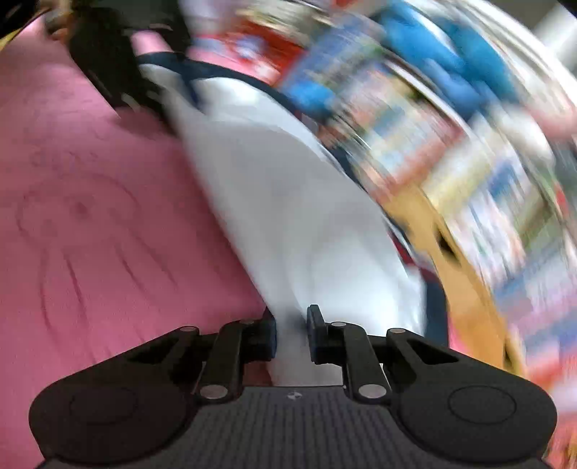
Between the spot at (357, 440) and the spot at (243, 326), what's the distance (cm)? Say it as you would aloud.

six centimetres

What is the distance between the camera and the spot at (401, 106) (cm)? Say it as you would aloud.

forty-four centimetres

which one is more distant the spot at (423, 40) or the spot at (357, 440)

the spot at (423, 40)

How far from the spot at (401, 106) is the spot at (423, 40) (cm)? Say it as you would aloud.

sixteen centimetres

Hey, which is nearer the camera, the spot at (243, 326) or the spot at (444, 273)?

the spot at (243, 326)

